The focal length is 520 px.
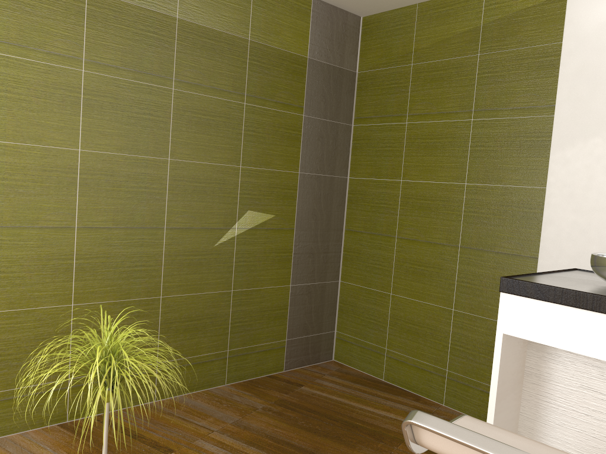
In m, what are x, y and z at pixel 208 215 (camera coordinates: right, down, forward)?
(-0.60, -0.07, 3.36)

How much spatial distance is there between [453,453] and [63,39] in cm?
260

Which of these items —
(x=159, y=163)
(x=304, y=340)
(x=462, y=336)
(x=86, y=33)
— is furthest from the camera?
(x=304, y=340)

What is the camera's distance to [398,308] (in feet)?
12.5

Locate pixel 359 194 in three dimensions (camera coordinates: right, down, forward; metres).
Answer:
(0.44, -0.26, 4.11)

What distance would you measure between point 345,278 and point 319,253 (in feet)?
1.10

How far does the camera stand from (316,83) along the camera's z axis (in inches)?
152

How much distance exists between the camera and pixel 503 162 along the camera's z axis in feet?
10.6

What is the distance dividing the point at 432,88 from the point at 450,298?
4.74ft

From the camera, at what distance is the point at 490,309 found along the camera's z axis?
10.8ft

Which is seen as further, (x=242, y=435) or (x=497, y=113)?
(x=497, y=113)

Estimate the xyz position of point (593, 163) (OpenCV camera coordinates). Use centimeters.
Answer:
(158, -35, 286)

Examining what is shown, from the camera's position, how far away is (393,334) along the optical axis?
3.86 metres

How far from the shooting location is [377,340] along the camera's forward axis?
3963 millimetres

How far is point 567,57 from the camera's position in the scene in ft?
9.73

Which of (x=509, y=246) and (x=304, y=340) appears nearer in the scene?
(x=509, y=246)

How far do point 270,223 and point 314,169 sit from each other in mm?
564

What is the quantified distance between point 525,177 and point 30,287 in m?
2.83

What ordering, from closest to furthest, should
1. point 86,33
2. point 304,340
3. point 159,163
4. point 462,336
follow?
point 86,33 < point 159,163 < point 462,336 < point 304,340

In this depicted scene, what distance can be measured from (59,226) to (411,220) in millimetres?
2276

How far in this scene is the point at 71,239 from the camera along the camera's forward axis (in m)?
2.81

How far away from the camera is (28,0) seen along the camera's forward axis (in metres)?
2.55

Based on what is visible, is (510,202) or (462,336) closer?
(510,202)
